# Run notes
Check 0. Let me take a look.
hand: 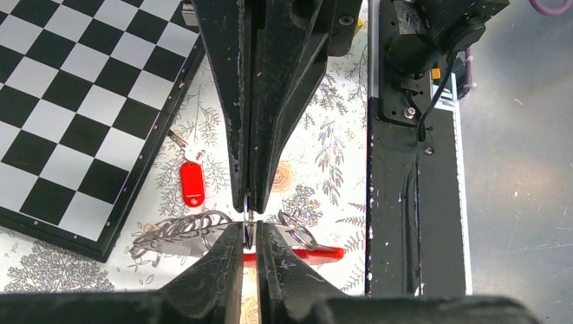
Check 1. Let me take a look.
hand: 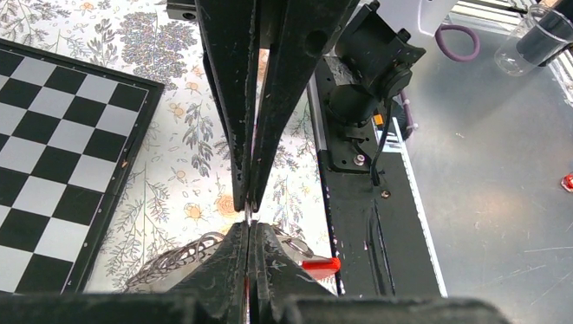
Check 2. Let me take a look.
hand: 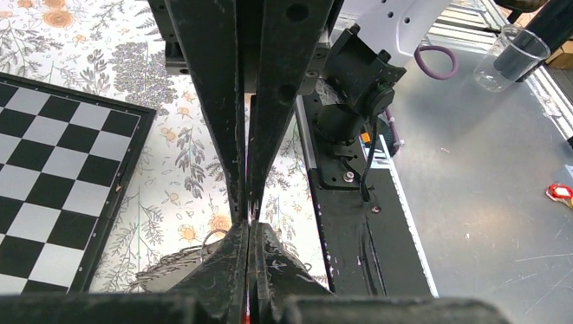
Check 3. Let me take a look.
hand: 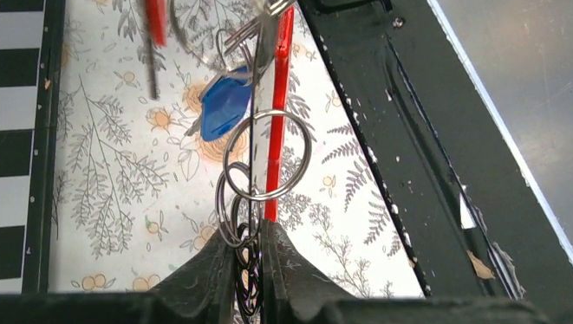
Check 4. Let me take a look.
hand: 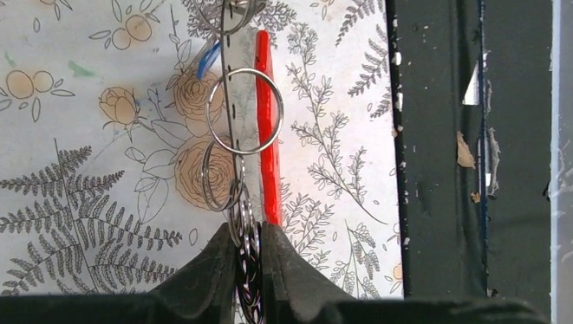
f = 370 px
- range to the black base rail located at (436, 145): 24 cm
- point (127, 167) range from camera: 18 cm
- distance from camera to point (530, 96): 26 cm
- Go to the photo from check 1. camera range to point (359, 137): 50 cm
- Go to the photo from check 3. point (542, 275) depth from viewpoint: 29 cm
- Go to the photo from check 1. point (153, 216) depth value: 37 cm
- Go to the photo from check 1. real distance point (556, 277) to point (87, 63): 63 cm
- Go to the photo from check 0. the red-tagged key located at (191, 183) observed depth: 37 cm
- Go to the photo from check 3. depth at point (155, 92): 31 cm
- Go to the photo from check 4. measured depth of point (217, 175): 20 cm
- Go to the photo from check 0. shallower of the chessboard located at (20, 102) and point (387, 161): The chessboard located at (20, 102)
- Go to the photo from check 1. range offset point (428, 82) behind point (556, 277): 14 cm
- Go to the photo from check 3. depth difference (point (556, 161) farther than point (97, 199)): 7 cm
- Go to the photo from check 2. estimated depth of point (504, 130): 67 cm
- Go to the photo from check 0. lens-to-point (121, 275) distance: 33 cm
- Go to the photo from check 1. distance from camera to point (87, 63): 43 cm
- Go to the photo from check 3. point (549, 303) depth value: 29 cm
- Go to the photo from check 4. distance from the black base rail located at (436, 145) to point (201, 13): 16 cm
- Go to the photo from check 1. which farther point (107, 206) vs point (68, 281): Point (107, 206)
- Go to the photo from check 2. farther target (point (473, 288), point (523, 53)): Point (523, 53)
